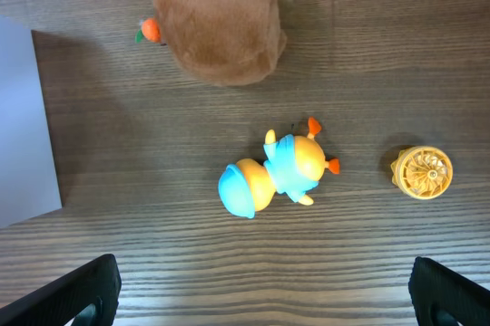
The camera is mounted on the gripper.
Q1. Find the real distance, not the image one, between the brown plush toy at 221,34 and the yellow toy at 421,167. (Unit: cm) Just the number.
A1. 21.1

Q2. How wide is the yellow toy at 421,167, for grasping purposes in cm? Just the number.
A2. 5.4

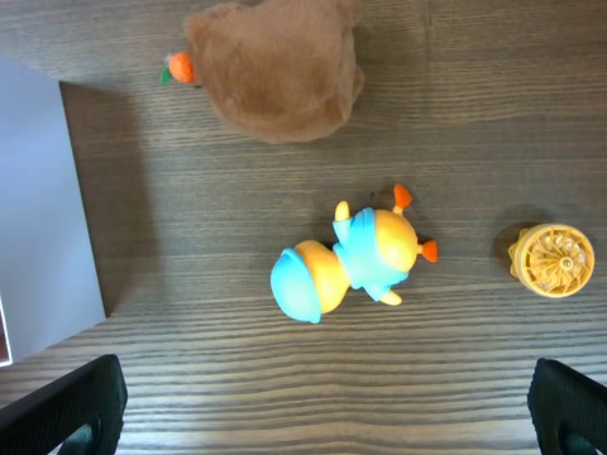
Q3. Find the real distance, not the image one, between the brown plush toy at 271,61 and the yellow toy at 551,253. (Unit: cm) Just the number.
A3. 21.8

